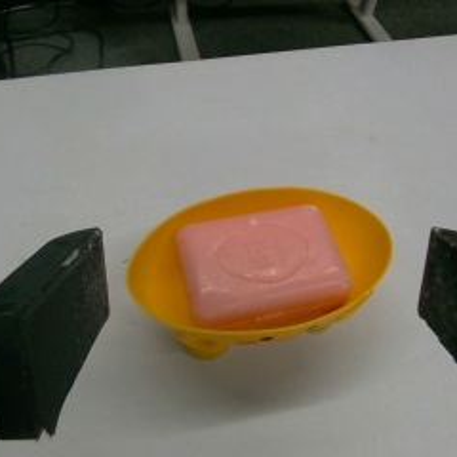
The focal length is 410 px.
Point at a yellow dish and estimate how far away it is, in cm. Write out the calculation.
Pixel: (155, 282)
Edges: (134, 296), (389, 235)
Size in pixels = √((389 − 134)² + (296 − 235)²) = 262 px
Actual size ≈ 12.6 cm
Distance = focal length × actual size ÷ size in pixels = 410 × 12.6 ÷ 262 = 19.7 cm
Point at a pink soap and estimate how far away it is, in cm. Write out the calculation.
Pixel: (267, 278)
Edges: (188, 283), (340, 257)
Size in pixels = √((340 − 188)² + (283 − 257)²) = 154 px
Actual size ≈ 7.3 cm
Distance = focal length × actual size ÷ size in pixels = 410 × 7.3 ÷ 154 = 19.4 cm
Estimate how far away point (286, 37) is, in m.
1.55
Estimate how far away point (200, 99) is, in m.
0.34
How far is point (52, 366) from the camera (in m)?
0.07
